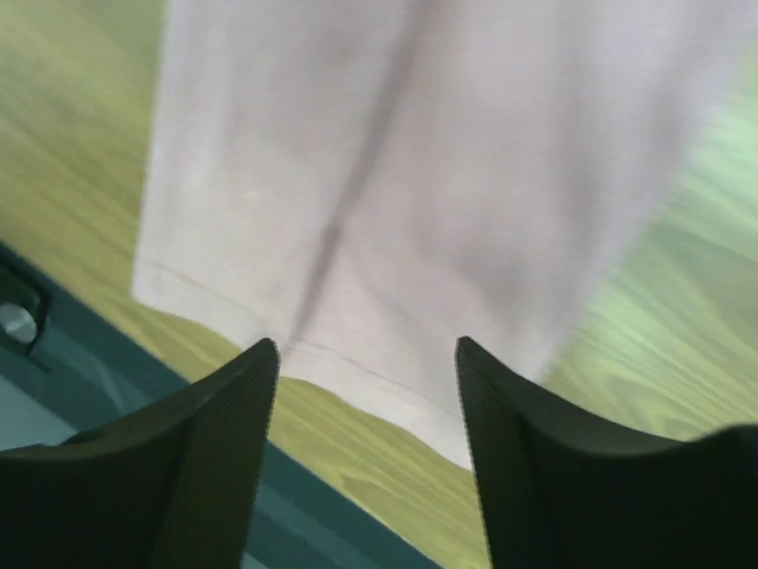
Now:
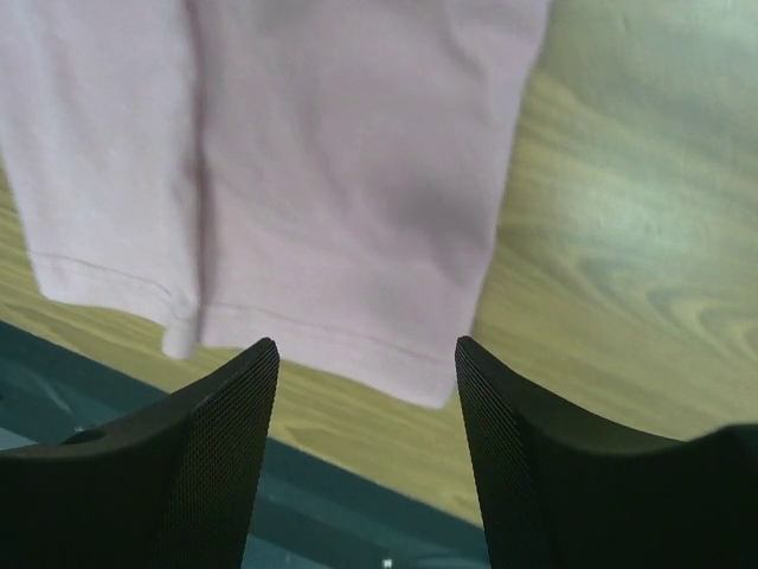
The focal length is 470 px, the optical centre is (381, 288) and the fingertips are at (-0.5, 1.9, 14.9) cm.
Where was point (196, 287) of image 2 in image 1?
[293, 324]
